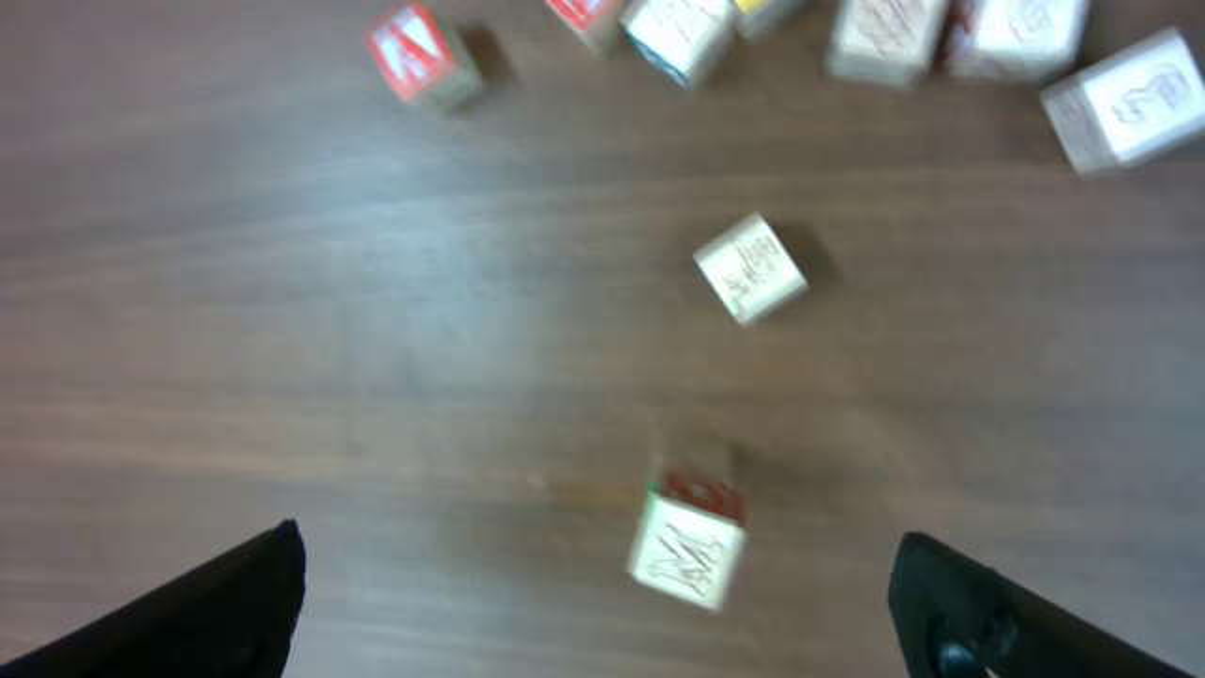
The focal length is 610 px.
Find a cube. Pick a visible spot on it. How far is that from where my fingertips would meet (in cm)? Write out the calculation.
Where the fingertips would meet: pixel (595, 561), depth ≈ 9.5 cm
Cube: pixel (1126, 106), depth ≈ 20.3 cm
Forward = object depth - fingertip depth = 20.3 - 9.5 = 10.8 cm
Right of the fingertips ≈ 17.8 cm
Down from the fingertips ≈ -11.2 cm
Distance = √(forward² + right² + down²) = √(10.8² + 17.8² + (-11.2)²) = 23.6 cm
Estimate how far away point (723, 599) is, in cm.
29.3
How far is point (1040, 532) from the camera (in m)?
0.255
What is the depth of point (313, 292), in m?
0.324
